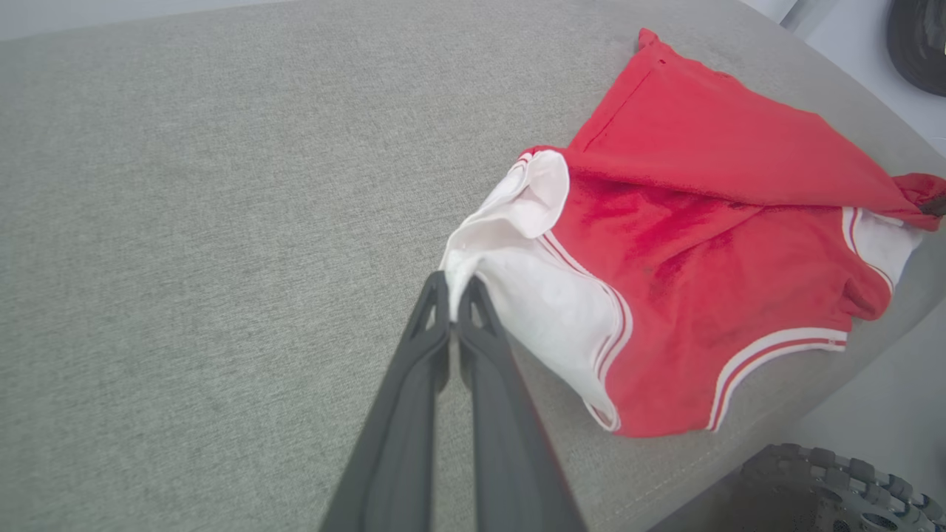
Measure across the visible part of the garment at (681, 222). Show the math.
Real size ≈ 21.9 cm
Opposite edges: (579, 132), (826, 349)
Size in pixels = √((826 - 579)² + (349 - 132)²) = 329 px
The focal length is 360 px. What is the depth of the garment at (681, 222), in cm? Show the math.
Depth = focal length × real size / size in pixels = 360 × 21.9 / 329 = 24.0 cm
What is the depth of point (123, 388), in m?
0.16
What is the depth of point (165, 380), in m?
0.16
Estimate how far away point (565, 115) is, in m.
0.29
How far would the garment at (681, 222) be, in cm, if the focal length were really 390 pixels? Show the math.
Depth = focal length × real size / size in pixels = 390 × 21.9 / 329 = 26.0 cm
